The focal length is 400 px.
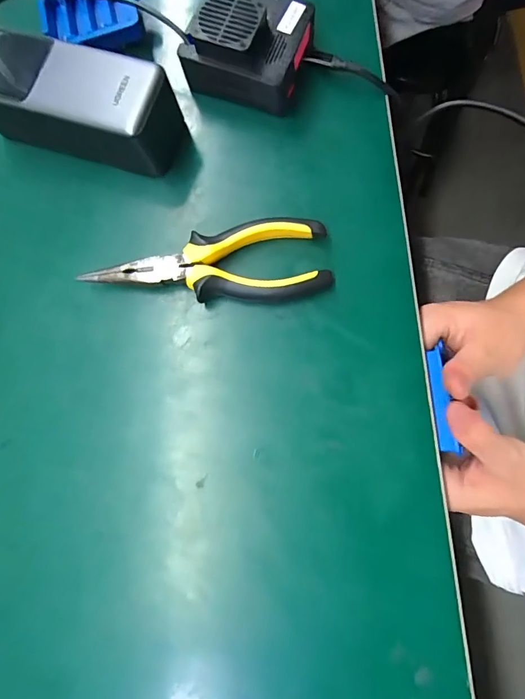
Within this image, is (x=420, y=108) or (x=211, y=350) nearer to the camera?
(x=211, y=350)

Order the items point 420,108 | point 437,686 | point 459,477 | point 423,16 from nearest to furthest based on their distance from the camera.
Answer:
point 437,686 < point 459,477 < point 423,16 < point 420,108

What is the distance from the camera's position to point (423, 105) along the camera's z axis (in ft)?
2.73

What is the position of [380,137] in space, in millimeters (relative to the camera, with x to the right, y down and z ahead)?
(86, -156, 274)

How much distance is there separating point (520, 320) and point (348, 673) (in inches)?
9.52

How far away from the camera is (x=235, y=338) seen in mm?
261

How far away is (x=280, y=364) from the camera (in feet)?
0.85

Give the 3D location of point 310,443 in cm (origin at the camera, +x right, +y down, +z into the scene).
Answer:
(3.0, 5.6, 25.1)

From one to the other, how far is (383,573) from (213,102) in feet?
1.09

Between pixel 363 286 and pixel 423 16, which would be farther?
pixel 423 16

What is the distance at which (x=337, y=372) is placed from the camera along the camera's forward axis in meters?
0.25

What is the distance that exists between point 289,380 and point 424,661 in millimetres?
165

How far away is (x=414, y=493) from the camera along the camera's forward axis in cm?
24.0

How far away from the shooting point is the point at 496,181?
1.03 m

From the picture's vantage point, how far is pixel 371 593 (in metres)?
0.24

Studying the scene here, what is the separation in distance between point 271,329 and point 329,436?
7.5cm

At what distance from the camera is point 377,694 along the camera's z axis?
0.759 feet

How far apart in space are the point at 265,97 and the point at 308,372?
0.19 m

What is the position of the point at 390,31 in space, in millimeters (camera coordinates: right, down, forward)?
(192, -480, 545)

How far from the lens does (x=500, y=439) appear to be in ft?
0.81

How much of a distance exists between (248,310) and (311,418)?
0.08 metres

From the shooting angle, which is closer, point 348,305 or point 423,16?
point 348,305

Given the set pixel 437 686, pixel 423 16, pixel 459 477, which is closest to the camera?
pixel 437 686
